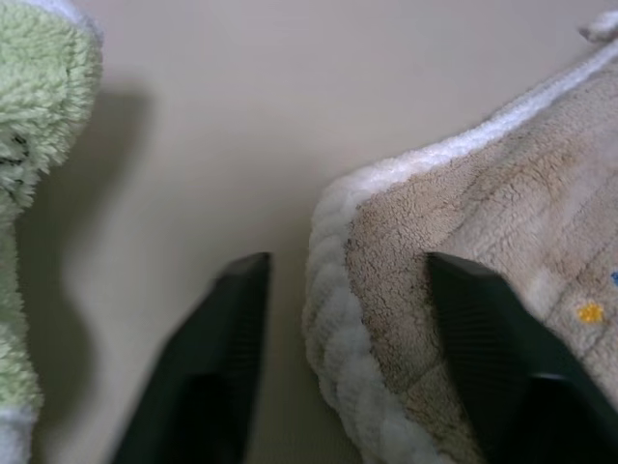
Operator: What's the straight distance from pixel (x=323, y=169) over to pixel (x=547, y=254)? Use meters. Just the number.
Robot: 0.072
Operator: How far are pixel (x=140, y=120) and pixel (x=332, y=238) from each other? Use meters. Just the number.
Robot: 0.102
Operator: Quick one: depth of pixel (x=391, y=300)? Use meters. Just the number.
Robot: 0.094
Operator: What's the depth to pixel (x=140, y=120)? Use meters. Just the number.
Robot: 0.153
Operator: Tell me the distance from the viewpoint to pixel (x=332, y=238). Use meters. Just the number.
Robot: 0.103
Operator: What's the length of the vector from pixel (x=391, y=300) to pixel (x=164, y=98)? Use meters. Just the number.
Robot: 0.130
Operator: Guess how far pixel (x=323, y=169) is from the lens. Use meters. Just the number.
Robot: 0.131
